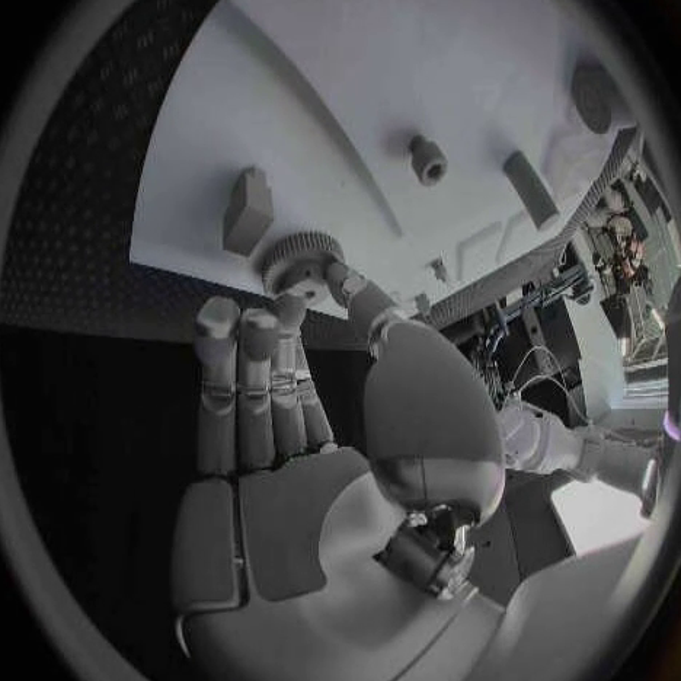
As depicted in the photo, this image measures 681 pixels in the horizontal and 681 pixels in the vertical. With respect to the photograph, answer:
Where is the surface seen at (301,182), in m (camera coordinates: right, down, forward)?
(-0.018, -0.060, 0.080)

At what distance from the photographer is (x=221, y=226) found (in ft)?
0.277

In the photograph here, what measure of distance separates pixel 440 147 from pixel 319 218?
2.79 inches

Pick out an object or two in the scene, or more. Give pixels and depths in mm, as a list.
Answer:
- gear (303, 258): 110 mm
- block (248, 208): 57 mm
- short peg (422, 159): 58 mm

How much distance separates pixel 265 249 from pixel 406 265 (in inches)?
5.33

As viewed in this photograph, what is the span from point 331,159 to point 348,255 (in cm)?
7.2

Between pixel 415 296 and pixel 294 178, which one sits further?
pixel 415 296

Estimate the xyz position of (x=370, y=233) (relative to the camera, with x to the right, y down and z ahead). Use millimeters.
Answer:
(21, -60, 128)

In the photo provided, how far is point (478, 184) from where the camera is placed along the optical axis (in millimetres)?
86

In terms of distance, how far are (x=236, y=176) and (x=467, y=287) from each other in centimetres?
38.4

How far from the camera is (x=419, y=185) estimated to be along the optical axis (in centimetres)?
8.4

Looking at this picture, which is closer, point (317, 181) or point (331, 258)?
point (317, 181)

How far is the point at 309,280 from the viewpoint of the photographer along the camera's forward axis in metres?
0.115

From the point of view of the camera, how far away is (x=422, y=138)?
60 mm

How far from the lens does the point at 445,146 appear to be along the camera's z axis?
0.065m

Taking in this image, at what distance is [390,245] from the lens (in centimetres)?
14.7

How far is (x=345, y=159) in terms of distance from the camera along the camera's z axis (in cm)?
7.5

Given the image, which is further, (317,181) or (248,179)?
(317,181)
